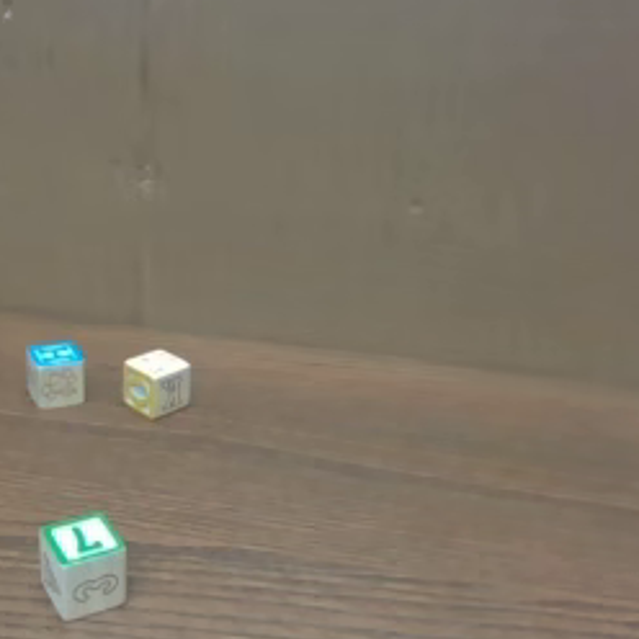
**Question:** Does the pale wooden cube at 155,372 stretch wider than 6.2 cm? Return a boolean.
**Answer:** false

